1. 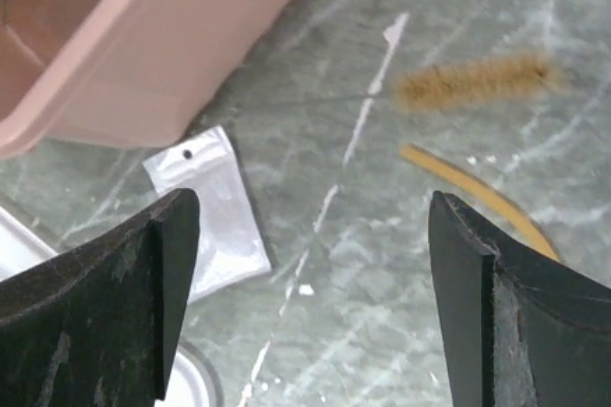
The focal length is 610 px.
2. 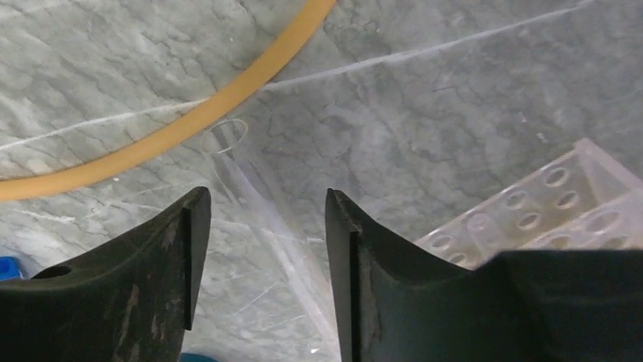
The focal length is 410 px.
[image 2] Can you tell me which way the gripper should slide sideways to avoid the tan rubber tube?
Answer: right
